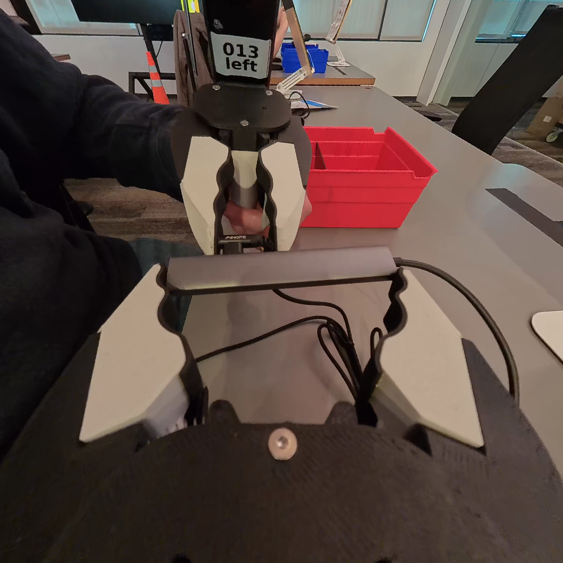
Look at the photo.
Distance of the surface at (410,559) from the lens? 4cm
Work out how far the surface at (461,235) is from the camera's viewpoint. 40cm
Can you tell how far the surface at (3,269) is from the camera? 18cm
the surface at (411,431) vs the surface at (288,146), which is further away the surface at (288,146)
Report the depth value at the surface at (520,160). 246cm
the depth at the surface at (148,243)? 38cm
